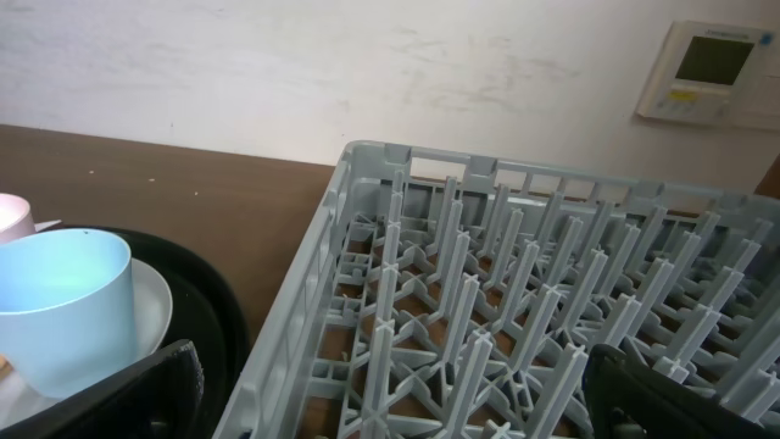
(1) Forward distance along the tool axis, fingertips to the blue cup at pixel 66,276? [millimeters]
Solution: I'd say 143 mm.
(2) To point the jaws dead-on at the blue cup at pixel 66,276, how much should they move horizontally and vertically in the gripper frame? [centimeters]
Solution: You'd move 20.9 cm to the left and 6.9 cm down.
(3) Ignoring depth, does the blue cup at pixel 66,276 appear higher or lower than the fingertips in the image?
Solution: In the image, the blue cup at pixel 66,276 appears higher than the fingertips.
